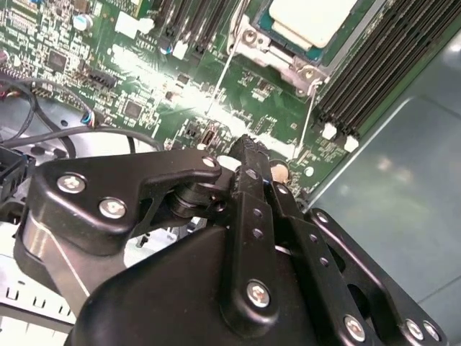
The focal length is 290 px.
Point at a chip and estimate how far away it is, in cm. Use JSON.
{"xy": [56, 61], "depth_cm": 19.5}
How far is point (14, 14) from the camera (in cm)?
18.0
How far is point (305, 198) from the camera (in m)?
0.249
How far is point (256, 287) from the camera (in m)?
0.064
